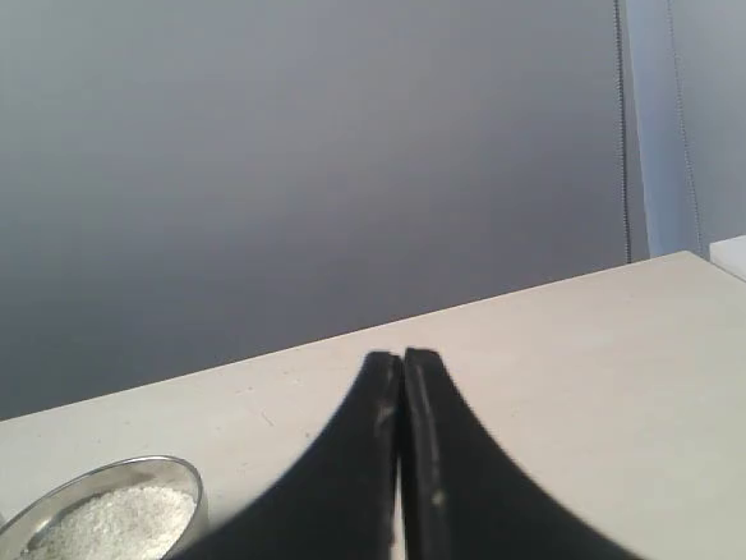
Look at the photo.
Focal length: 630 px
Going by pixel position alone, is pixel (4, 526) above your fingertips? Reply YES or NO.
NO.
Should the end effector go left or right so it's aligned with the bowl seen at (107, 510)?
Left, that's it.
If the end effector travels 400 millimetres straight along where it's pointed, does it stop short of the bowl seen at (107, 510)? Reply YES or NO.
NO.
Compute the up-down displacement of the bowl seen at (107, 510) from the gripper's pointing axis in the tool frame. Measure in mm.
264 millimetres down in the wrist view.
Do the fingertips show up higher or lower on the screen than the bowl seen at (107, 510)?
The fingertips are higher in the picture.
